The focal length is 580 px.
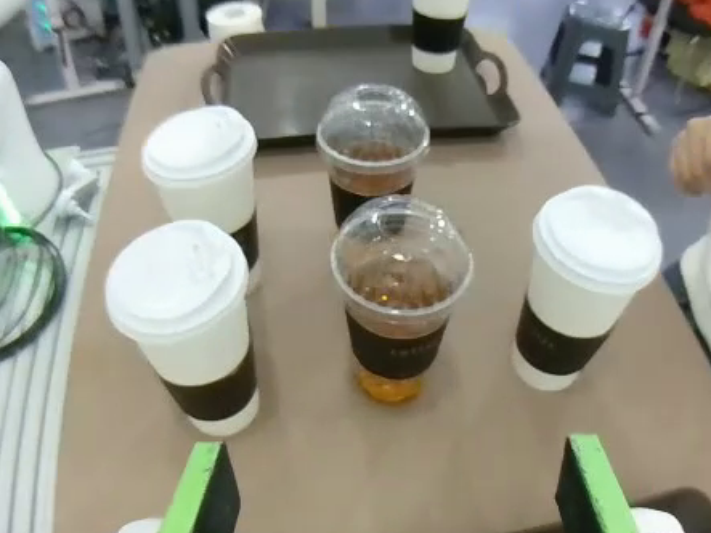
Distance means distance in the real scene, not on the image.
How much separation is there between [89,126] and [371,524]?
7.438 feet

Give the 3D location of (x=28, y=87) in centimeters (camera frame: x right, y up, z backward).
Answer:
(-164.0, 89.3, -248.7)

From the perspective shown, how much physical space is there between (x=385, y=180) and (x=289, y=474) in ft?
0.780

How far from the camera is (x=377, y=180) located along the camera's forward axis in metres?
0.449

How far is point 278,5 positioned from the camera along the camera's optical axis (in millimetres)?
2971

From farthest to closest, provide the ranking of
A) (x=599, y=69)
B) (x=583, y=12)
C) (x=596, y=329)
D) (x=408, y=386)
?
(x=599, y=69) → (x=583, y=12) → (x=408, y=386) → (x=596, y=329)

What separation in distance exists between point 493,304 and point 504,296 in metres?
0.015

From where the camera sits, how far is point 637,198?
1923 millimetres

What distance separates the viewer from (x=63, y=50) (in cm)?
239.0

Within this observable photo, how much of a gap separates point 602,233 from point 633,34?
9.150 ft

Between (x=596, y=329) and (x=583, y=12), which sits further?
(x=583, y=12)

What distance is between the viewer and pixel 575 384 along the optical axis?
468 mm

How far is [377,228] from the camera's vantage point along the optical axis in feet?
1.155

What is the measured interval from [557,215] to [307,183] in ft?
1.106

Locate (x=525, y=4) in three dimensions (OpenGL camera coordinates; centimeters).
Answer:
(96.3, 154.4, -305.8)

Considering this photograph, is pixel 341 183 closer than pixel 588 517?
No

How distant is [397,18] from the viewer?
2.905m

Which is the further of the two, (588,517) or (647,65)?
(647,65)

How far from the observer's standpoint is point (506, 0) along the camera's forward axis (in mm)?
3069

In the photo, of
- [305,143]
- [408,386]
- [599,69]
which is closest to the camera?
[408,386]

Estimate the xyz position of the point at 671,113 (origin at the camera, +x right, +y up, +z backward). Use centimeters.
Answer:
(143.7, 72.3, -233.5)

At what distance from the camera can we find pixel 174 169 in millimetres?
405

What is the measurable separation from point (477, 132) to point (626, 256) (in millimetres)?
381
